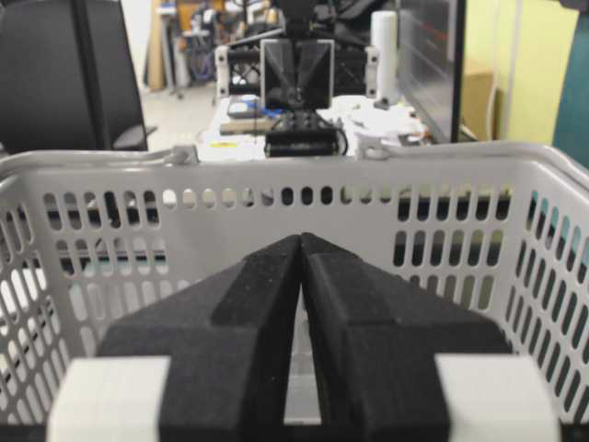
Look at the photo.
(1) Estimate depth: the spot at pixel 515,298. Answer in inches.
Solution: 15.6 in.
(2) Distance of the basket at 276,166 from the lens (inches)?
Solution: 15.0 in.
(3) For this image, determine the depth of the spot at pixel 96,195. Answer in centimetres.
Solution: 39.4 cm.
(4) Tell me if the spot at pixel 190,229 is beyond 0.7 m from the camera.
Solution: Nope.
